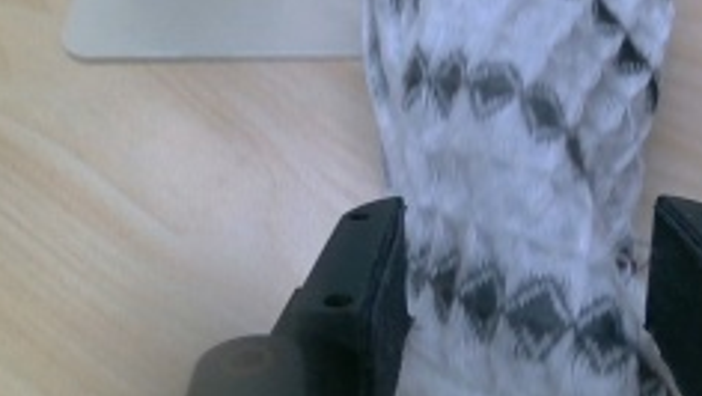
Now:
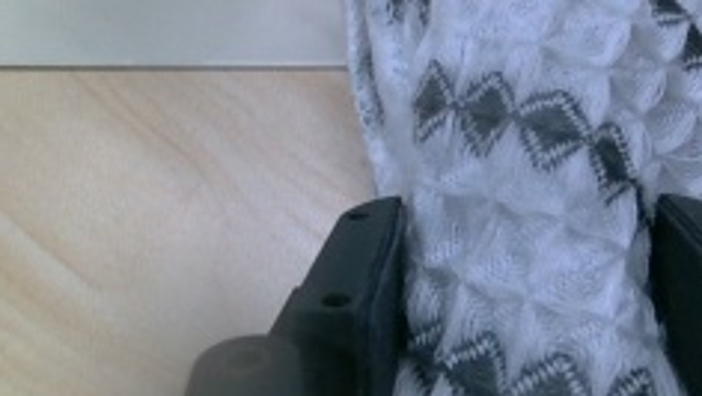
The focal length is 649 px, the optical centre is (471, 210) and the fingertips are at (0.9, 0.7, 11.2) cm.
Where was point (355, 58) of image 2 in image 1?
[367, 42]
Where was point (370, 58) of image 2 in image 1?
[377, 42]
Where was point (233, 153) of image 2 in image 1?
[276, 126]
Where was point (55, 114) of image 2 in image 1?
[134, 98]
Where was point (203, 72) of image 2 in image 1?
[249, 63]
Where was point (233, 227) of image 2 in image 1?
[278, 185]
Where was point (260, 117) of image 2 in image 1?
[296, 98]
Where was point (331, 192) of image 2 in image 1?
[354, 157]
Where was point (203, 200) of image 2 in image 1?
[255, 165]
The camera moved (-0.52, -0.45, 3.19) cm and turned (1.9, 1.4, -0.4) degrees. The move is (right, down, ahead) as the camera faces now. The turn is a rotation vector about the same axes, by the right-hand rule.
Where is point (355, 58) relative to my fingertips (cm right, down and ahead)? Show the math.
Match in image 1: (367, 42)
Lens distortion: small
Without the rotation = (367, 42) rotated by (-1.9, -1.4, 0.4) degrees = (353, 63)
Disparity in y = 63 - 58 = 5 px, too small to triangulate
Depth ~ 11.1 cm
Right of the camera = (x - centre x) * depth / focal length = (355 - 471) * 11.1 / 649 = -2.0 cm
Down from the camera = (y - centre y) * depth / focal length = (58 - 210) * 11.1 / 649 = -2.6 cm
From the fingertips = (right, down, depth) - fingertips = (-2.0, -2.6, 11.1) - (0.9, 0.7, 11.2) = (-2.9, -3.3, -0.1) cm
Between the fingers? no
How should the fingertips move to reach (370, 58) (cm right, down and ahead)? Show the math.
Match in image 1: (377, 42)
Lens distortion: small
Without the rotation = (377, 42) rotated by (-1.9, -1.4, 0.4) degrees = (363, 63)
Disparity in x = 363 - 370 = -7 px, too small to triangulate
Depth ~ 10.6 cm
Right of the camera = (x - centre x) * depth / focal length = (370 - 471) * 10.6 / 649 = -1.6 cm
Down from the camera = (y - centre y) * depth / focal length = (58 - 210) * 10.6 / 649 = -2.5 cm
From the fingertips = (right, down, depth) - fingertips = (-1.6, -2.5, 10.6) - (0.9, 0.7, 11.2) = (-2.5, -3.2, -0.6) cm
Between the fingers? no
